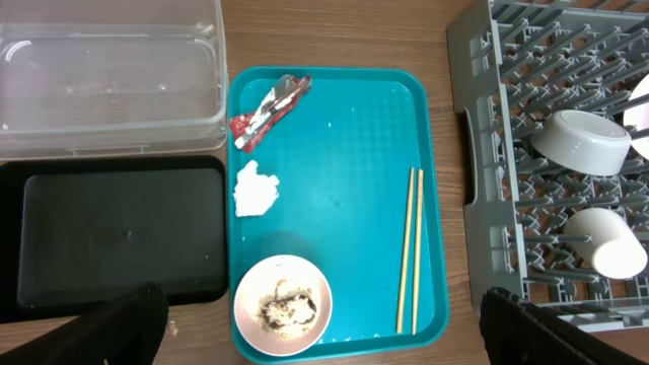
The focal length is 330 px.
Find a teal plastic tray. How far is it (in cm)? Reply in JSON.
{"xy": [343, 147], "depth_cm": 49.8}
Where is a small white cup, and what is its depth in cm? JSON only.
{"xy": [614, 252], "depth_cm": 42.0}
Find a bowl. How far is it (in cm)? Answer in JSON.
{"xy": [280, 268], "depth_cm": 43.1}
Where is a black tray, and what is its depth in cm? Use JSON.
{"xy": [114, 222], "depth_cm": 43.1}
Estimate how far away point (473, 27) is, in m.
0.50
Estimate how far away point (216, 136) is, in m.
0.42
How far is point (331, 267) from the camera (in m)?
0.47
